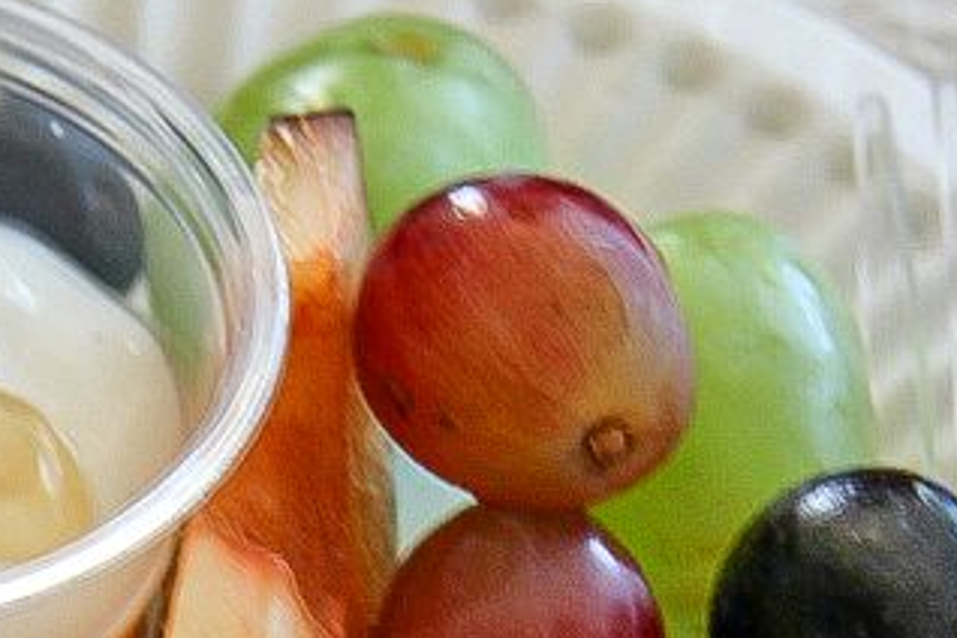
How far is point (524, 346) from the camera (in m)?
0.33
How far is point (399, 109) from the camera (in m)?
0.36
